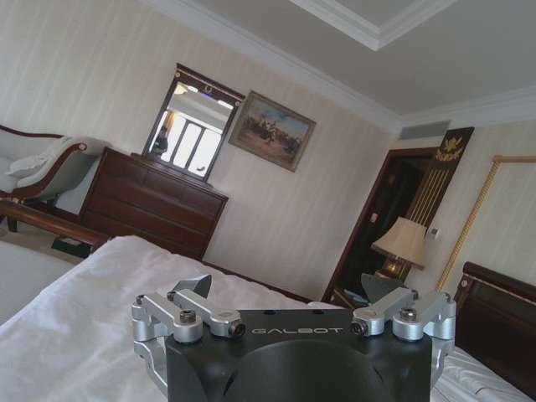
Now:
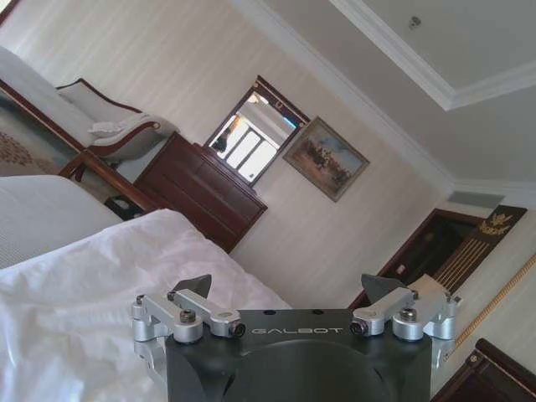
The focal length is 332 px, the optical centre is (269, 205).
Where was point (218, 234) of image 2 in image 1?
[186, 239]
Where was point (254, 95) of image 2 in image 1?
[179, 85]
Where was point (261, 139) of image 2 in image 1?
[202, 128]
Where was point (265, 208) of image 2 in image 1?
[226, 198]
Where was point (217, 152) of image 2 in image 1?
[160, 156]
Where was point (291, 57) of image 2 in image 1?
[205, 35]
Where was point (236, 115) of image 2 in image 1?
[168, 110]
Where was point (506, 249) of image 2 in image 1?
[465, 170]
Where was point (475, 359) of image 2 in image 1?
[466, 284]
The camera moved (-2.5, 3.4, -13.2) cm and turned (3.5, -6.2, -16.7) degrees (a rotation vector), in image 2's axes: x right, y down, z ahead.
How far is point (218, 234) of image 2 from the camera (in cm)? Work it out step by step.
Match in image 1: (186, 239)
Lens distortion: small
Without the rotation = (186, 239) rotated by (-3.5, 6.2, 16.7) degrees = (213, 239)
Disparity in x = 213 - 218 = -5 px, too small to triangulate
Estimated depth ≈ 330.1 cm
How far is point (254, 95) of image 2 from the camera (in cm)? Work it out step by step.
Match in image 1: (179, 85)
Lens distortion: small
Without the rotation = (179, 85) rotated by (-3.5, 6.2, 16.7) degrees = (251, 94)
Disparity in x = 251 - 254 = -3 px, too small to triangulate
Estimated depth ≈ 359.5 cm
